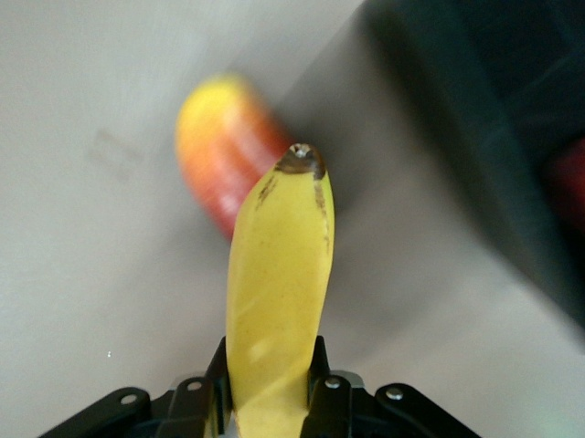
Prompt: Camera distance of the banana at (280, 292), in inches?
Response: 5

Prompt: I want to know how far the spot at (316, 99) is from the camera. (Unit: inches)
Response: 9

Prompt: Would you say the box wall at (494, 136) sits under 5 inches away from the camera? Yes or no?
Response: No

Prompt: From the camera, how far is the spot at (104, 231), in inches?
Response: 10

